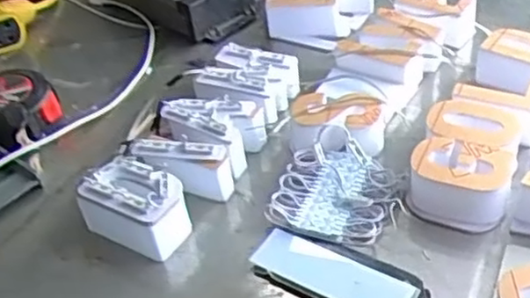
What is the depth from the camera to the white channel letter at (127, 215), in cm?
58.2
